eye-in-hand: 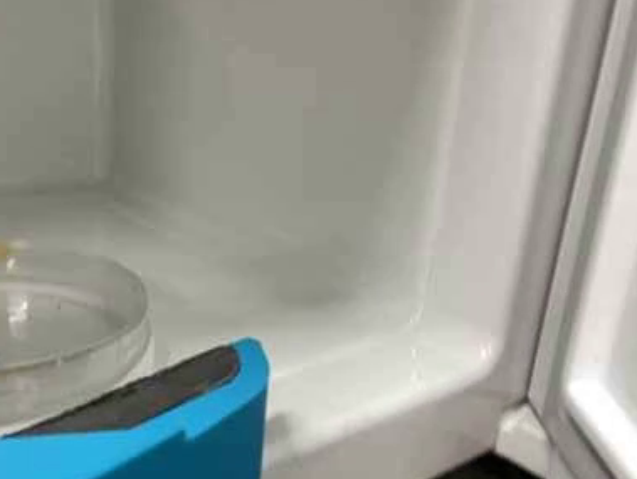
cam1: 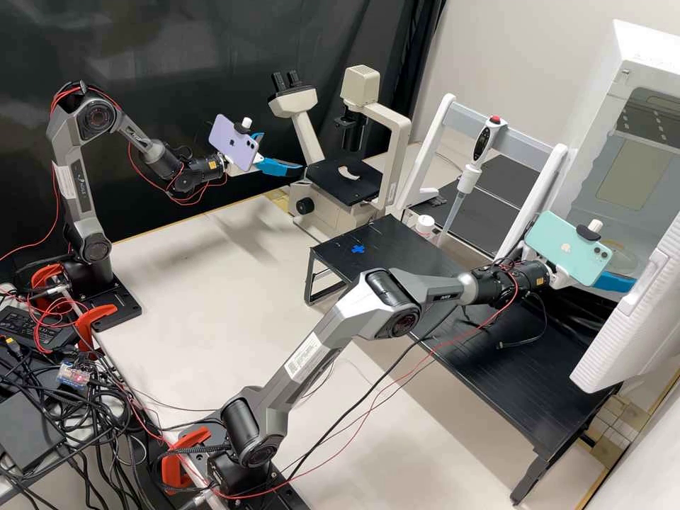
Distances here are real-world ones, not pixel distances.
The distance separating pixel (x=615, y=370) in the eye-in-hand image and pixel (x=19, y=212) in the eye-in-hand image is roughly 26.4cm.
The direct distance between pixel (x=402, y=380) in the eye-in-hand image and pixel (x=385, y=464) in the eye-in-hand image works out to 2.5cm.
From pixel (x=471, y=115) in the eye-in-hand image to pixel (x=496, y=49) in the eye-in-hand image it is 2.0cm.
